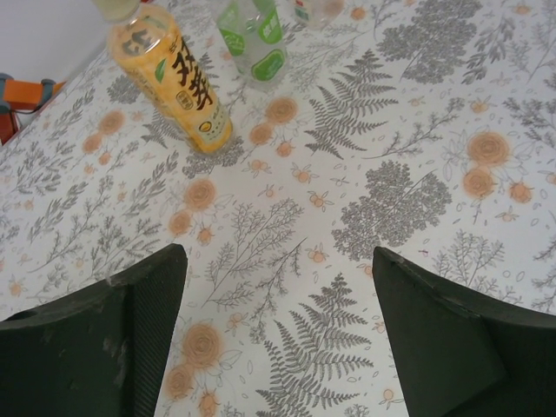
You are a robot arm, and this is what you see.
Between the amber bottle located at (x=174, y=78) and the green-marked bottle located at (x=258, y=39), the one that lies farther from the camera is the green-marked bottle.
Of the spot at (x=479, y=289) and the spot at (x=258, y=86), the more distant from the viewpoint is the spot at (x=258, y=86).
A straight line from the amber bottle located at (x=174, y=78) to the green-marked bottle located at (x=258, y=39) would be 5 inches long.
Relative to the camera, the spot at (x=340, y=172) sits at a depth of 15 inches.
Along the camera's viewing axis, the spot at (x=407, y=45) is 17 inches out.
